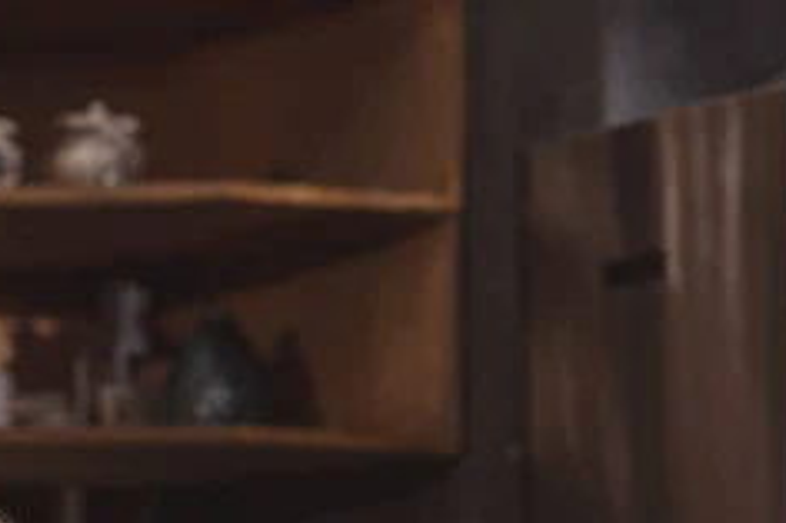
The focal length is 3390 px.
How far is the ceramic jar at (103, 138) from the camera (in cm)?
457.4
